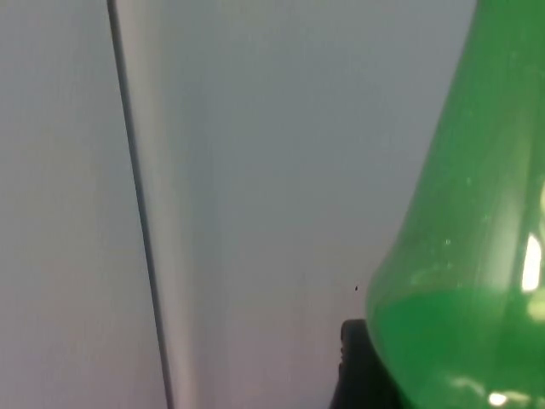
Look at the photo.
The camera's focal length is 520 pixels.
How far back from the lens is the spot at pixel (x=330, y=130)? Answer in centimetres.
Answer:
24.5
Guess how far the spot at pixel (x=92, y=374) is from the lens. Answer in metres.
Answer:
0.211
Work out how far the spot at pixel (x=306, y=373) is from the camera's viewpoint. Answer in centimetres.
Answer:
28.0
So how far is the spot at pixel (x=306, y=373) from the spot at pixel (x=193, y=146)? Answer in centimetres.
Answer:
14.1
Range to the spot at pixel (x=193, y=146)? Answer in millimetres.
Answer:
213
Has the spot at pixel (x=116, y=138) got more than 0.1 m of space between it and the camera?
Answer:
Yes.
